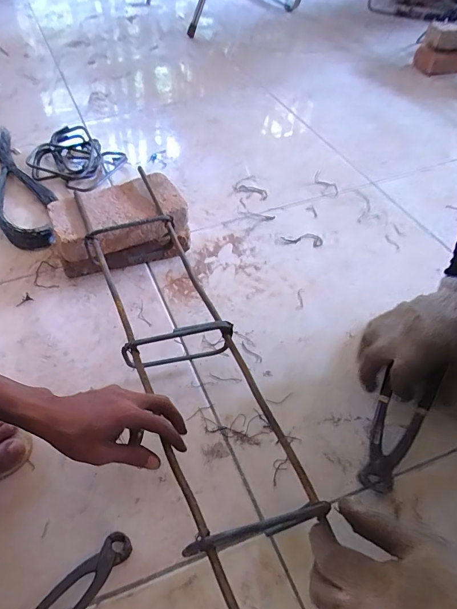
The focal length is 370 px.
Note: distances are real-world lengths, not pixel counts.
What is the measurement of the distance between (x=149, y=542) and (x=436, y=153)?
953 mm

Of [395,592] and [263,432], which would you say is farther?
[263,432]

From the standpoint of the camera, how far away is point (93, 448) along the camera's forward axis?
1.028ft

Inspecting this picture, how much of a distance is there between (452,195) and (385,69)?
1.853 ft

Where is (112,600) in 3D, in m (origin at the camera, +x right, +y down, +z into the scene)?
(-0.120, 0.308, 0.333)

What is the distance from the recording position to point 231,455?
0.446m

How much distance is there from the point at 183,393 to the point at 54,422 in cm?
21.0

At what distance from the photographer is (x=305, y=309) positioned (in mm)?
604

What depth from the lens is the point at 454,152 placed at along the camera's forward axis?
897 mm

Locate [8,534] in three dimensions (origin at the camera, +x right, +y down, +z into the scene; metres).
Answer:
(-0.247, 0.259, 0.354)

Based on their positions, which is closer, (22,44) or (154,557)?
(154,557)

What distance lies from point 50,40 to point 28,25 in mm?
169

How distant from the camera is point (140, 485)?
409 mm

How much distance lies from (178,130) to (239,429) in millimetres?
748

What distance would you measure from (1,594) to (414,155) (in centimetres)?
108.2

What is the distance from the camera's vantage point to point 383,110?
1.059 meters

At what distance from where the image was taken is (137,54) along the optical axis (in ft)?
3.809

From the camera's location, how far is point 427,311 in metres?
0.461

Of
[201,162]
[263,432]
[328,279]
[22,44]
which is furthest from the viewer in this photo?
[22,44]

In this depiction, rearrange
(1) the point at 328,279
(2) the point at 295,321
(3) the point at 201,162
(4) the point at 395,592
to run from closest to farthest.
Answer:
(4) the point at 395,592, (2) the point at 295,321, (1) the point at 328,279, (3) the point at 201,162

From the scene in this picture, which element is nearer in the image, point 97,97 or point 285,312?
point 285,312

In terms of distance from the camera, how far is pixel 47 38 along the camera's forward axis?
1.124 meters

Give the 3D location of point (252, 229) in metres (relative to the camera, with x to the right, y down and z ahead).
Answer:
(0.038, -0.133, 0.723)
